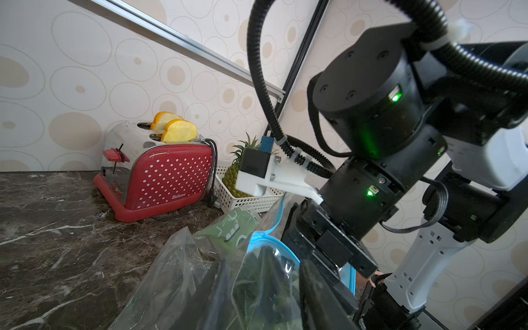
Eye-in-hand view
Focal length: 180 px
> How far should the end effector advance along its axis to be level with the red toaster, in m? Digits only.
0.313
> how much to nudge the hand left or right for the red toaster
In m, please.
0.256 to the left
